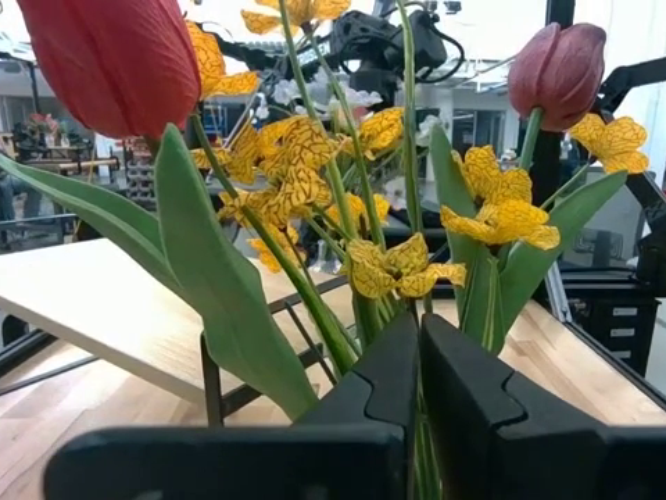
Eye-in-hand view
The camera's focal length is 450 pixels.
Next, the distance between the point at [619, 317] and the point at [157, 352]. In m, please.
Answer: 0.838m
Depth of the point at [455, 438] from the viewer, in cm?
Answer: 7.2cm
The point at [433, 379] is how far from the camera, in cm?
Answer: 8.4cm
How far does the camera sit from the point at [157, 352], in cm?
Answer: 27.9cm
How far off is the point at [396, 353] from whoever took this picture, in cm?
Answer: 8.0cm
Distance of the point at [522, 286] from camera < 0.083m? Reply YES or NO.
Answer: NO
